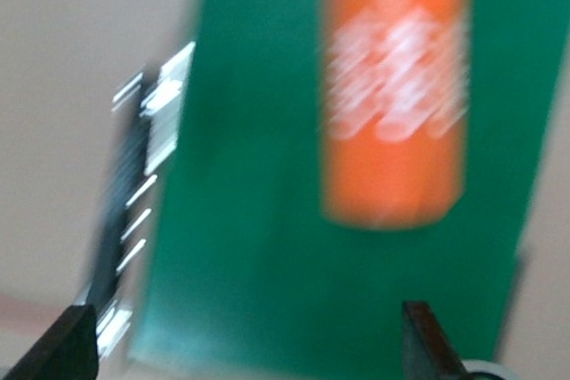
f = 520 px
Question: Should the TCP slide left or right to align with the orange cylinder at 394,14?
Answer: right

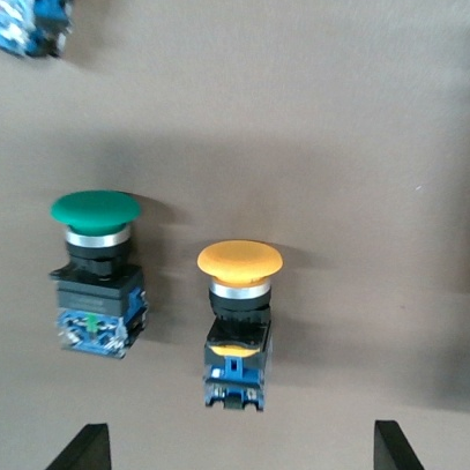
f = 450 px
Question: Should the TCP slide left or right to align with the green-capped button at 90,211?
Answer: left

